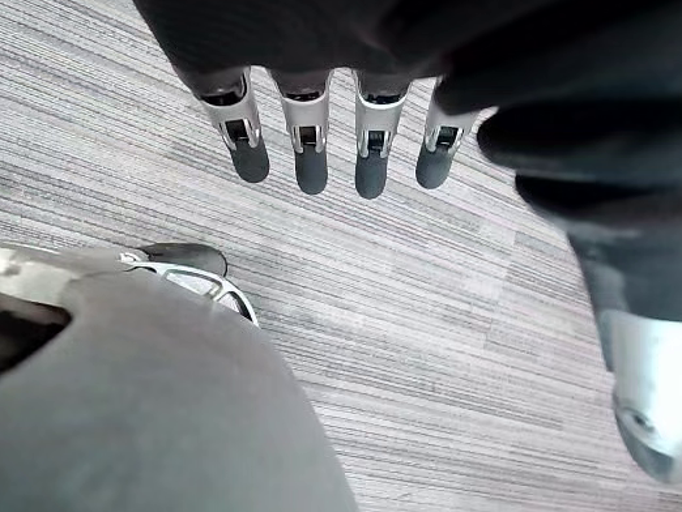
How far from the camera would you say the spot at pixel (467, 214) is in cm? Number only.

72.1

Please report the distance between the lens and the spot at pixel (365, 248). Use cm. Number only.

66.4

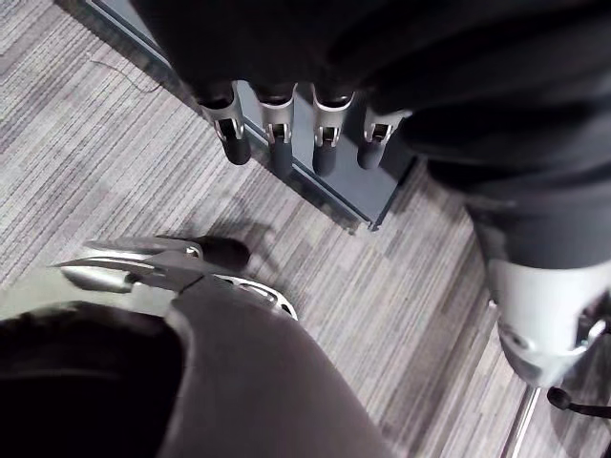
How far from the camera would you say the spot at pixel (336, 122) is in cm? Number only.

13.7

Please report the distance between the lens and the spot at pixel (222, 384). Use cm. Number only.

11.6

